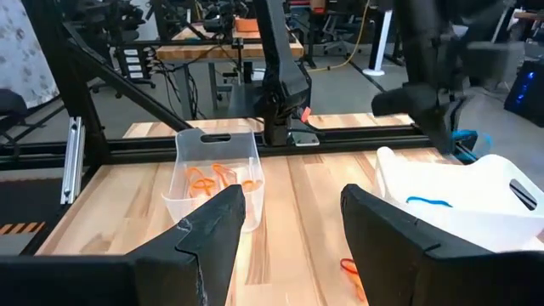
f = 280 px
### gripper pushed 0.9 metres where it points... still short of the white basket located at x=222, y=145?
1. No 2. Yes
1

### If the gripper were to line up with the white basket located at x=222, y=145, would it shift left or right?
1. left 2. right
1

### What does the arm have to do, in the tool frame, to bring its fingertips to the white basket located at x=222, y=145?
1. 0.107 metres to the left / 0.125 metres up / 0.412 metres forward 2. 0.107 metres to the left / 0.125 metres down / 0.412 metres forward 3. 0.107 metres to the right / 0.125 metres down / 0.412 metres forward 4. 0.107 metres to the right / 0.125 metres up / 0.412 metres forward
2

